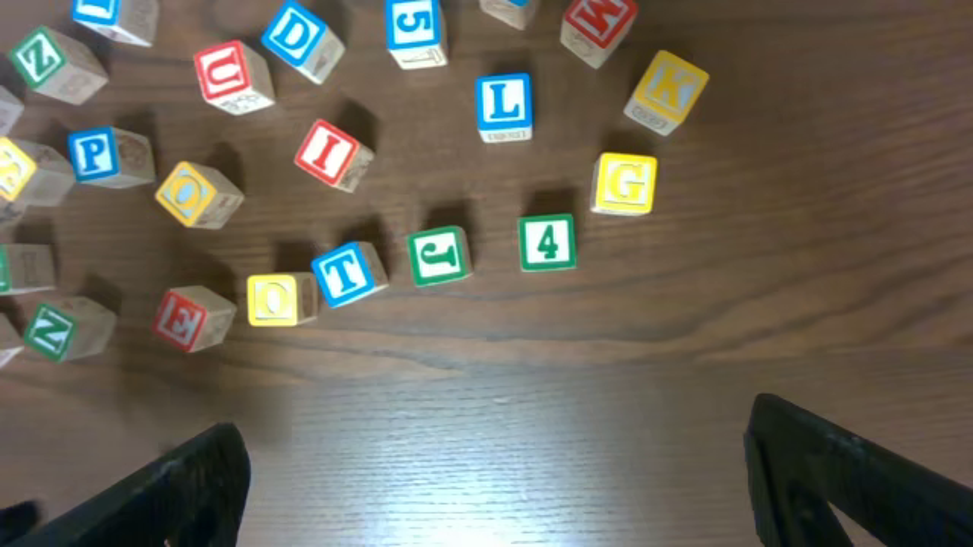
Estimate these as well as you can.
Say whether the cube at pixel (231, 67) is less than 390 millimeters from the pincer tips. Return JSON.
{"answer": true}
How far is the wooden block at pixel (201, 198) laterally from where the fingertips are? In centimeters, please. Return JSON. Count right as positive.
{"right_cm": -16.8}
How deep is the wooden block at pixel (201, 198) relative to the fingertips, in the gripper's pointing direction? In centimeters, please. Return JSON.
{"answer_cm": 21.0}
